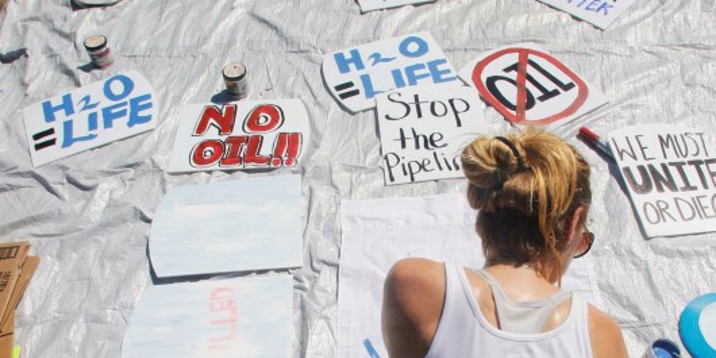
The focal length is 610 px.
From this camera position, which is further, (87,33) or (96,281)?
(87,33)

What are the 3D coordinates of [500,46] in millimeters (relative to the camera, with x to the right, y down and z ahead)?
(617, -570, 2632)

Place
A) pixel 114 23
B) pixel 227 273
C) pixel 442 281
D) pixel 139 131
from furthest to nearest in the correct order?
pixel 114 23 → pixel 139 131 → pixel 227 273 → pixel 442 281

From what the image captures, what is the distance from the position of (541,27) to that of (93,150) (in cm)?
193

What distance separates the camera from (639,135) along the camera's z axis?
2237 millimetres

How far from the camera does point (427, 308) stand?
1.14 m

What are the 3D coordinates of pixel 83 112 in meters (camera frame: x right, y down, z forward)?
(-1.11, -0.27, 2.54)

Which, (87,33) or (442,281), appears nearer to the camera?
(442,281)

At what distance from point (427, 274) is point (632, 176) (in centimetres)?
129

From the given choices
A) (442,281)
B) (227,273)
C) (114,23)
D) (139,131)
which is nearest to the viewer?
(442,281)

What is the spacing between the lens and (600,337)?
115 cm

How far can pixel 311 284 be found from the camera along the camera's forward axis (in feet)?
6.52

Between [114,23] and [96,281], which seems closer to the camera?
[96,281]

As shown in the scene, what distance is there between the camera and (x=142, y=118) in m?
2.50

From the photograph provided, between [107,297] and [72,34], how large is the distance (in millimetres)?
1432

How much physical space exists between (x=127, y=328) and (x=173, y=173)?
2.05 feet

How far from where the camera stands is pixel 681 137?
2.23m

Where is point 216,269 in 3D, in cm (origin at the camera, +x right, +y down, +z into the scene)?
(-46, 30, 203)

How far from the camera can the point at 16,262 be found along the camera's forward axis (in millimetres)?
2046

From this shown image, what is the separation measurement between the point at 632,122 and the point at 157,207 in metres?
1.81

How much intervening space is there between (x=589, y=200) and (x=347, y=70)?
1.48 m

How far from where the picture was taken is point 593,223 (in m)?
2.05

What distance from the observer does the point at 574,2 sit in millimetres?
2767
